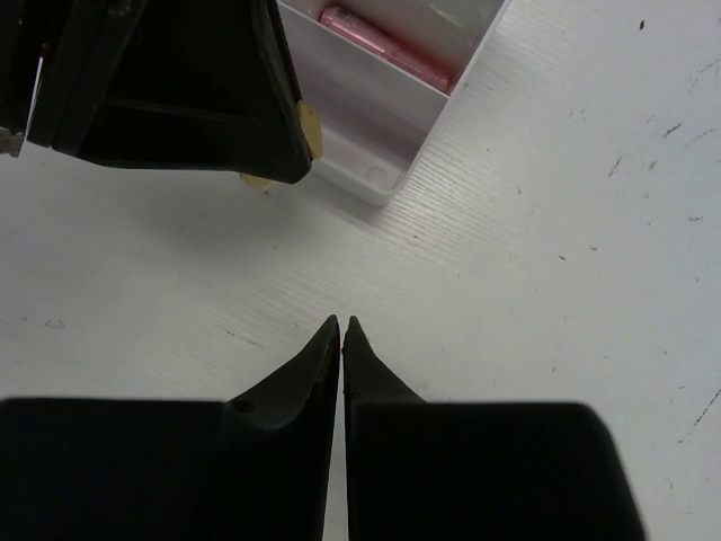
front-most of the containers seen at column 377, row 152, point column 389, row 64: Point column 389, row 64.
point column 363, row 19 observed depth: 27 centimeters.
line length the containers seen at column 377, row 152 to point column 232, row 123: 16 centimeters.
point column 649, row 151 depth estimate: 29 centimeters.
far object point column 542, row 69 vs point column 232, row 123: Point column 542, row 69.
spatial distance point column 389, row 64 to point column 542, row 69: 14 centimeters.
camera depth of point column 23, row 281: 28 centimeters.
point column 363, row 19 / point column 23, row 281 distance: 27 centimeters.
